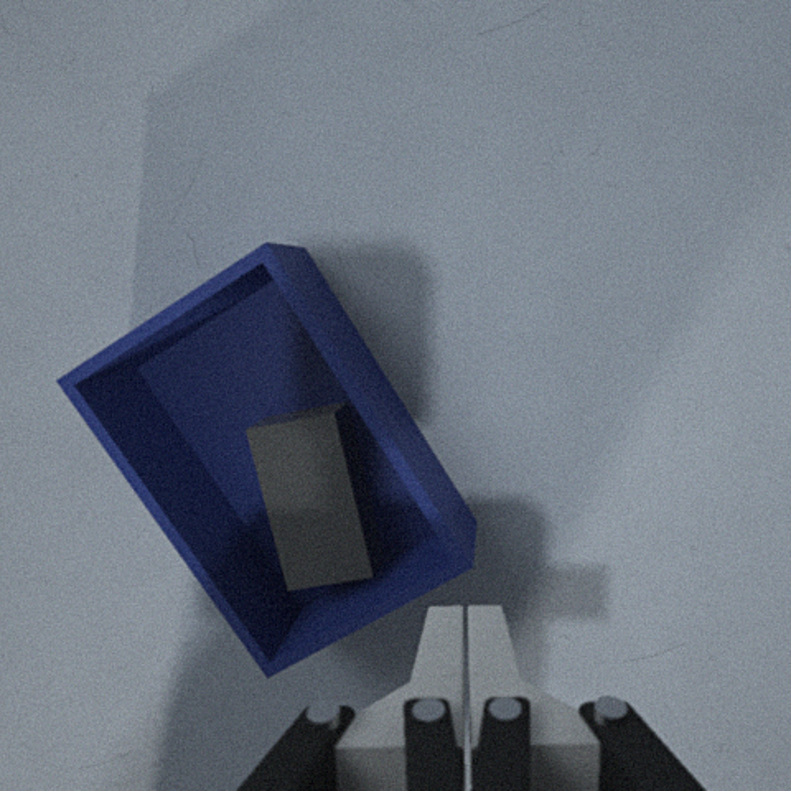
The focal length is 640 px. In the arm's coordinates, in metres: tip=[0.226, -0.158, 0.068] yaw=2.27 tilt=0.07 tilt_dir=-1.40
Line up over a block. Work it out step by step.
Block: at (317, 495)
Spot straight below the gripper: (480, 477)
Gap right in the image ≈ -0.053 m
Gap up in the image ≈ 0.001 m
Image right, in the arm's axes = (cos(yaw), sin(yaw)) = (cos(2.27), sin(2.27)) = (-0.644, 0.765)
Image up, in the arm's axes = (-sin(yaw), cos(yaw)) = (-0.765, -0.644)
Move = gap right × image right + gap up × image up = -0.053 × (-0.644, 0.765) + 0.001 × (-0.765, -0.644) = (0.033, -0.041) m
New position = tip + move = (0.226, -0.158) + (0.033, -0.041) = (0.259, -0.199) m
Distance to move = √(0.033² + (-0.041)²) = 0.053 m
Lined up already (within 0.02 m)? 0.053 ≥ 0.02, so no
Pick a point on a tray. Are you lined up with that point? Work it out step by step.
Tray: at (203, 465)
Spot straight below the gripper: (480, 477)
Gap right in the image ≈ -0.099 m
Gap up in the image ≈ 0.005 m
Image right, in the arm's axes = (cos(yaw), sin(yaw)) = (cos(2.27), sin(2.27)) = (-0.644, 0.765)
Image up, in the arm's axes = (-sin(yaw), cos(yaw)) = (-0.765, -0.644)
Move = gap right × image right + gap up × image up = -0.099 × (-0.644, 0.765) + 0.005 × (-0.765, -0.644) = (0.060, -0.079) m
New position = tip + move = (0.226, -0.158) + (0.060, -0.079) = (0.286, -0.237) m
Distance to move = √(0.060² + (-0.079)²) = 0.099 m
Lined up (within 0.02 m)? 0.099 ≥ 0.02, so no
